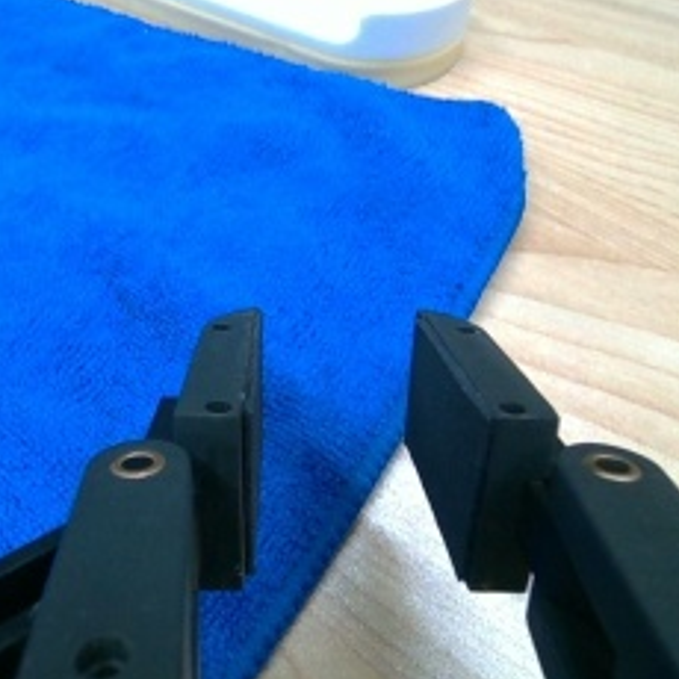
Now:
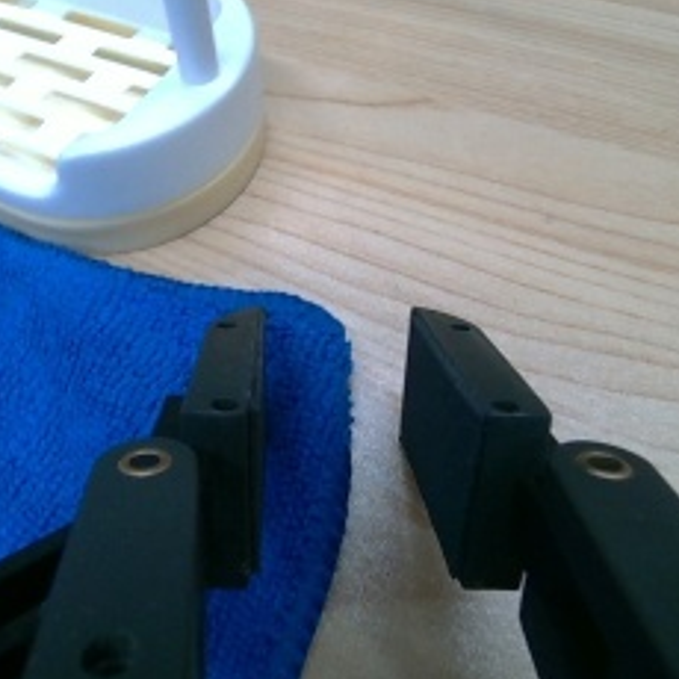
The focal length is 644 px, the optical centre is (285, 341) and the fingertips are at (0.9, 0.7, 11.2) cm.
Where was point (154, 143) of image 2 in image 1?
[419, 14]
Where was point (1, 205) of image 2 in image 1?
[308, 51]
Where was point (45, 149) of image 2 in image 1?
[343, 18]
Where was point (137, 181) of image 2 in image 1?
[402, 38]
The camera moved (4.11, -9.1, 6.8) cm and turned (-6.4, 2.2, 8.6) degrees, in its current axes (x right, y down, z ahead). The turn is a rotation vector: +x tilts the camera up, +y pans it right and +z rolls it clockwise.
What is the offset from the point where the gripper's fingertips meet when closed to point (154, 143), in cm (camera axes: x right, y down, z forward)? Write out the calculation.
Same point in image 1: (419, 14)
Lens distortion: small
With the camera's turn undone = (419, 14) rotated by (6.4, -2.2, -8.6) degrees = (343, -96)
Disparity in y = -96 − 143 = -239 px
Pixels from centre = -96 − 341 = -437 px
Depth = (focal length × move down − pixels from centre × move ahead) / disparity = (644 × (-9.1) − (-437) × 6.8) / (-239) = (-5860.4 − (-2971.6)) / (-239) = -2888.8 / (-239) = 12.1 cm
Right of the camera = (x − centre x) × depth / focal length = (154 − 285) × 12.1 / 644 = -2.5 cm
Down from the camera = (y − centre y) × depth / focal length = (143 − 341) × 12.1 / 644 = -3.7 cm
From the fingertips = (right, down, depth) − fingertips = (-2.5, -3.7, 12.1) − (0.9, 0.7, 11.2) = (-3.4, -4.4, 0.9) cm
If I closed now, would that point be between the fingertips? no
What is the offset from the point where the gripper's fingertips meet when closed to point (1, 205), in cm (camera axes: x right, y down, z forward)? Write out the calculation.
Same point in image 1: (308, 51)
Lens distortion: small
With the camera's turn undone = (308, 51) rotated by (6.4, -2.2, -8.6) degrees = (232, -39)
Disparity in y = -39 − 205 = -244 px
Pixels from centre = -39 − 341 = -380 px
Depth = (focal length × move down − pixels from centre × move ahead) / disparity = (644 × (-9.1) − (-380) × 6.8) / (-244) = (-5860.4 − (-2584)) / (-244) = -3276.4 / (-244) = 13.4 cm
Right of the camera = (x − centre x) × depth / focal length = (1 − 285) × 13.4 / 644 = -5.9 cm
Down from the camera = (y − centre y) × depth / focal length = (205 − 341) × 13.4 / 644 = -2.8 cm
From the fingertips = (right, down, depth) − fingertips = (-5.9, -2.8, 13.4) − (0.9, 0.7, 11.2) = (-6.8, -3.5, 2.2) cm
If I closed now, would that point be between the fingertips? no
